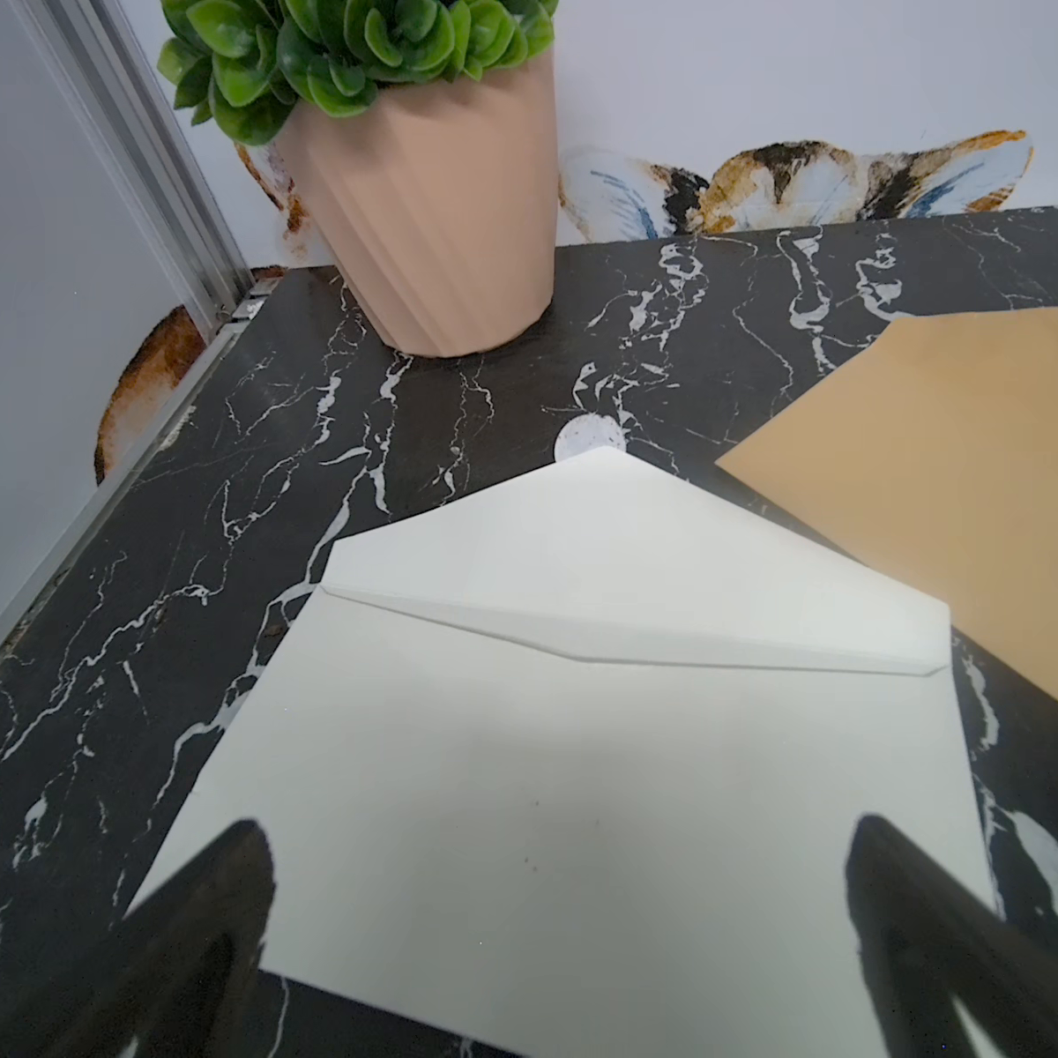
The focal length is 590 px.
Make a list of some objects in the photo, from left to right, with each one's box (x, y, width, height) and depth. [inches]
- white envelope: [139, 450, 853, 605], 6.9 in
- potted green plant: [158, 0, 399, 356], 9.0 in

